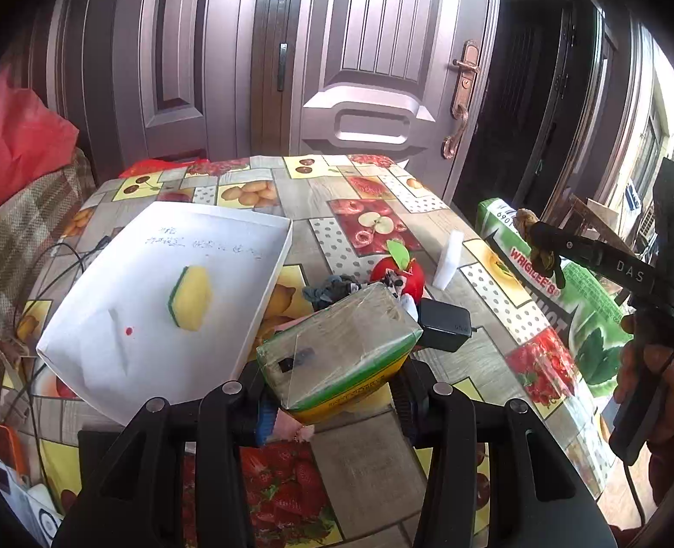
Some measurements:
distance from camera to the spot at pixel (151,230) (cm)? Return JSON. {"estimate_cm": 35.4}
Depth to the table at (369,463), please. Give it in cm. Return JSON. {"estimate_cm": 18.4}
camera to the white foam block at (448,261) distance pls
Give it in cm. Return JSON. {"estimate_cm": 32.8}
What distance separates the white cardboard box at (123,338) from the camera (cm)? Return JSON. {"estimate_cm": 22.2}
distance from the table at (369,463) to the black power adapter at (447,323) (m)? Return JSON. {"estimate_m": 0.164}
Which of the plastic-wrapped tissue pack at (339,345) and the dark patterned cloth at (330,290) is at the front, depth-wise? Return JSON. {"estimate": "plastic-wrapped tissue pack"}
